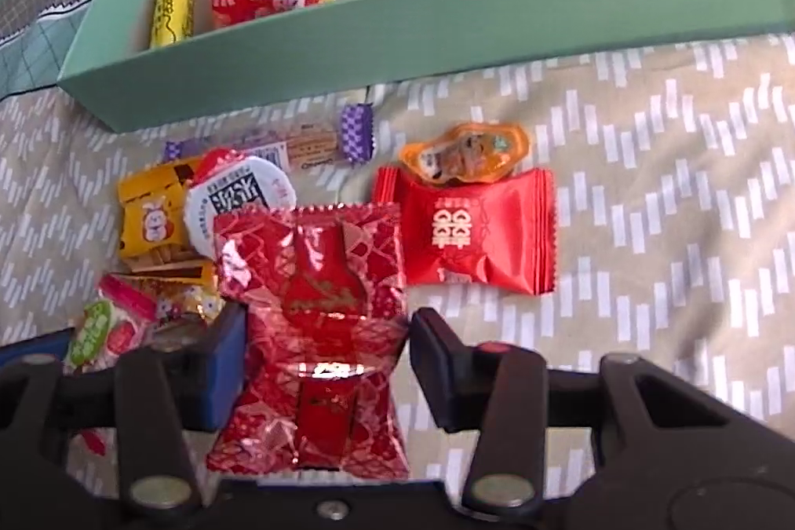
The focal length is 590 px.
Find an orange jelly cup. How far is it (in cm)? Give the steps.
Pixel: (464, 151)
Edges: (398, 157), (529, 149)
Apparent span = sqrt((529 - 398)**2 + (157 - 149)**2) = 131 px
True span ~ 5.3 cm
Depth = focal length * true span / apparent span = 590 * 5.3 / 131 = 23.9 cm
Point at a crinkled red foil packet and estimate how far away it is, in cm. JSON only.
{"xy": [308, 290], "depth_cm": 13.4}
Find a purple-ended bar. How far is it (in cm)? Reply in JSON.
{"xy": [308, 140], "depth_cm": 26.6}
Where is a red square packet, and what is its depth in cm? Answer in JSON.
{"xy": [473, 234], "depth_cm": 20.6}
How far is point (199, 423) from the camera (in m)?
0.091
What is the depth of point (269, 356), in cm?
13.0
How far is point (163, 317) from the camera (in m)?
0.251
